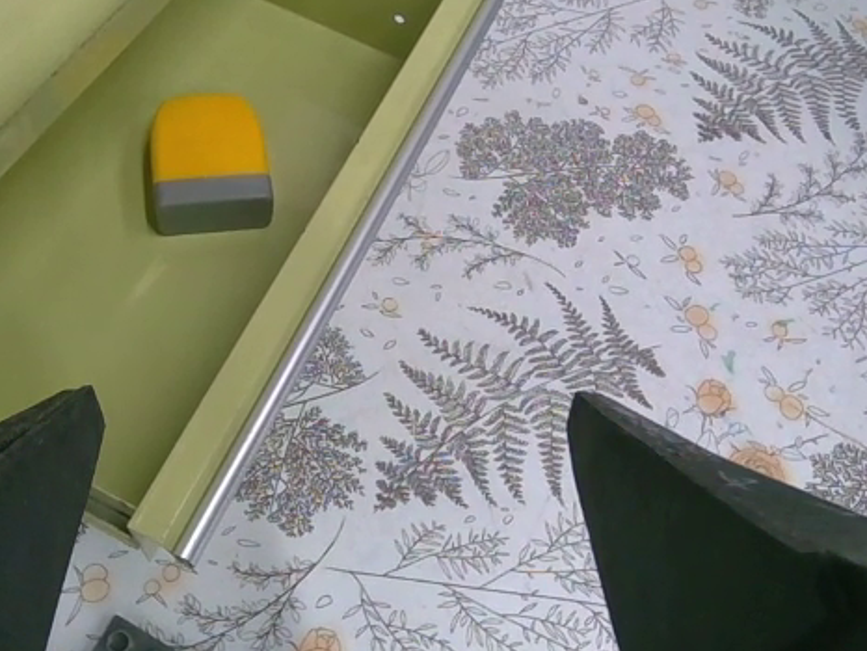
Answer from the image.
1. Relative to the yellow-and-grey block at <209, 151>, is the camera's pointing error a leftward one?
no
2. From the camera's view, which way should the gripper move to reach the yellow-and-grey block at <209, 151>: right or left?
left
